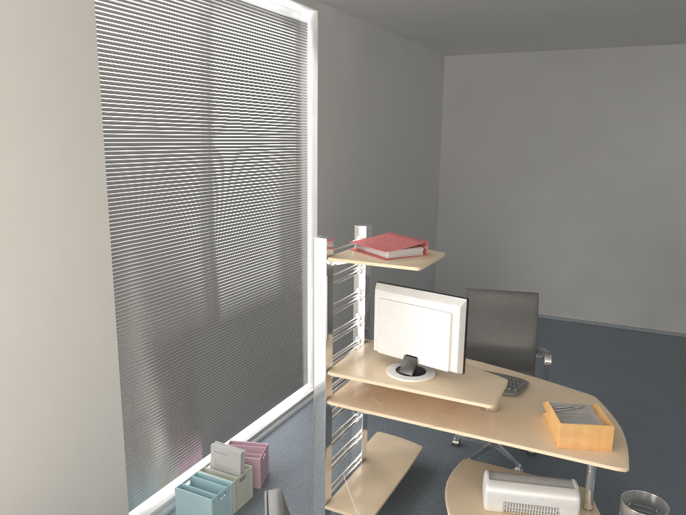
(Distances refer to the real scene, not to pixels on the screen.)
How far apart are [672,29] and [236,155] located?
403 centimetres

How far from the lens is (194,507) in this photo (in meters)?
3.14

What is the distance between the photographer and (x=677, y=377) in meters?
5.25

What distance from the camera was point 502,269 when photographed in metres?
7.10

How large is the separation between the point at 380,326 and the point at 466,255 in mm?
4422

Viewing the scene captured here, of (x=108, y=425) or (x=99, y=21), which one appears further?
(x=108, y=425)

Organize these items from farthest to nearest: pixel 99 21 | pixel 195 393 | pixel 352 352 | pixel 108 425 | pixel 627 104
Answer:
pixel 627 104
pixel 195 393
pixel 352 352
pixel 108 425
pixel 99 21

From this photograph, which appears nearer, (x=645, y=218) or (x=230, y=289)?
(x=230, y=289)

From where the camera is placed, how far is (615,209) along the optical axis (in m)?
6.44

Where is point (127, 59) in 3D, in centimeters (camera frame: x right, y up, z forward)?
(-103, 94, 283)

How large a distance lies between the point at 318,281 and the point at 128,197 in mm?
1022

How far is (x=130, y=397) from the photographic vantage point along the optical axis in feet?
10.1

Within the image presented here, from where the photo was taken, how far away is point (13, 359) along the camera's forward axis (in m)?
2.38

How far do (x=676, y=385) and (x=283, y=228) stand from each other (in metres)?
3.62

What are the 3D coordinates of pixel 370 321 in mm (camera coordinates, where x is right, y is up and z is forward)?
(268, -616, 5719)

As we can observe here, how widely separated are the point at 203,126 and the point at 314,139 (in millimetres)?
1218

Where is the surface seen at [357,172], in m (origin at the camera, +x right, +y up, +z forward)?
(0.12, 0.74, 5.11)

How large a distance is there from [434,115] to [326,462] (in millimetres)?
4748

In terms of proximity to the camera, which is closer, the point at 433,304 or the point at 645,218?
the point at 433,304

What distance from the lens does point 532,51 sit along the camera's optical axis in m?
6.54

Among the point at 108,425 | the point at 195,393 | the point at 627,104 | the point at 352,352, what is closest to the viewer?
the point at 108,425

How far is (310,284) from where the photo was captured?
184 inches

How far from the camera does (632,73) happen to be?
615cm
